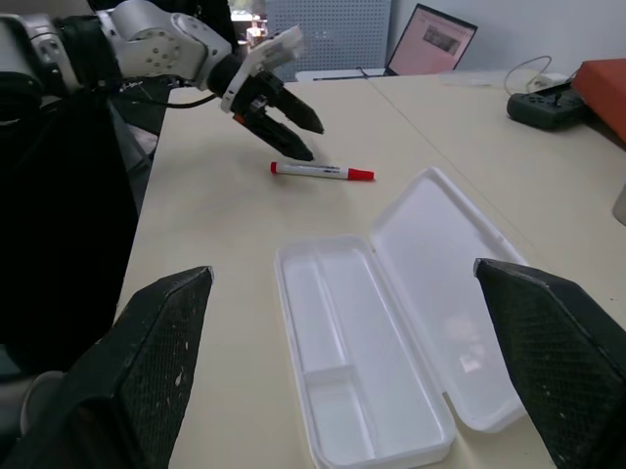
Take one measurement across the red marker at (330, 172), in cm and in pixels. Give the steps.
Physical span ≈ 12.9 cm
Edge pixels: (271, 167), (374, 176)
Span in the image = √((374 − 271)² + (176 − 167)²) = 103 px
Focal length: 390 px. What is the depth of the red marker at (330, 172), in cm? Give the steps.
Distance = focal length × physical span ÷ span in the image = 390 × 12.9 ÷ 103 = 48.8 cm
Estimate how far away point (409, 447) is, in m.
0.235
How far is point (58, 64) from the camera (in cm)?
33.7
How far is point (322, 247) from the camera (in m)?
0.379
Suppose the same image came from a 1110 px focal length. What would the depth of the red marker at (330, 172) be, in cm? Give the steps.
Distance = focal length × physical span ÷ span in the image = 1110 × 12.9 ÷ 103 = 139.0 cm
